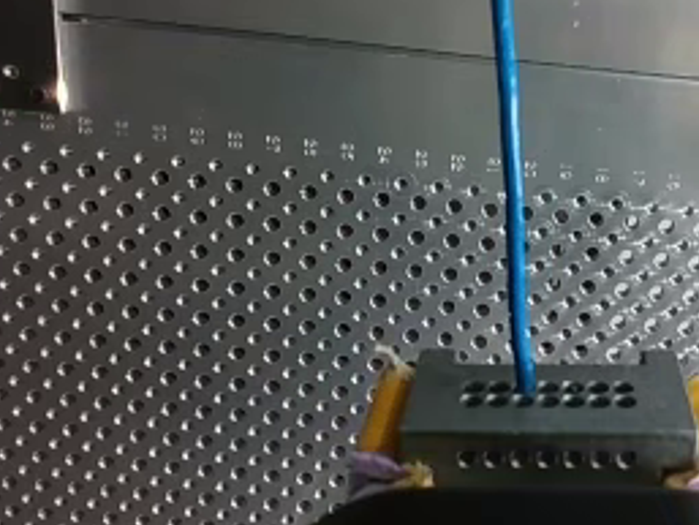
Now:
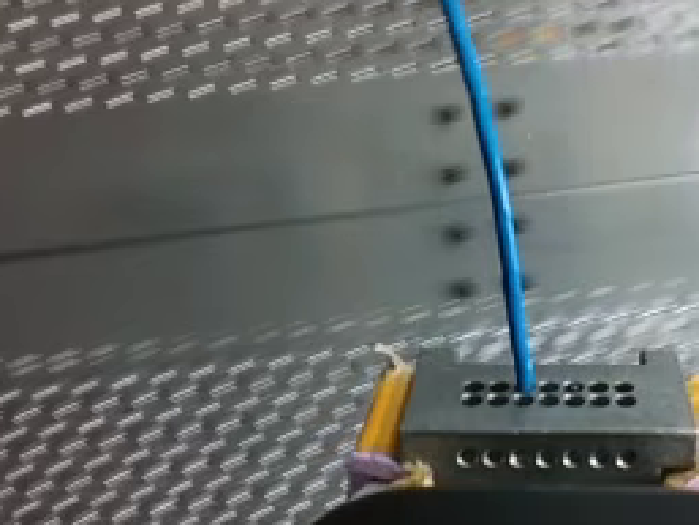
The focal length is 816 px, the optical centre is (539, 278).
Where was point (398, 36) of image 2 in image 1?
out of view
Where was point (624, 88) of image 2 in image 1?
out of view
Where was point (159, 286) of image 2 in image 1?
[557, 113]
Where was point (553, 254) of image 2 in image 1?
out of view
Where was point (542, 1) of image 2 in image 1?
out of view
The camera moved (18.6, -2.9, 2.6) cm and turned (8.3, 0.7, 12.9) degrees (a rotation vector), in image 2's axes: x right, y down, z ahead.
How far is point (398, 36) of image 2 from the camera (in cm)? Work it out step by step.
Match in image 1: out of view, so can't triangulate
Depth by eye ≈ 41.0 cm
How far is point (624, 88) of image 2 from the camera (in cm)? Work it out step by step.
Match in image 1: out of view, so can't triangulate
Depth by eye ≈ 42.2 cm
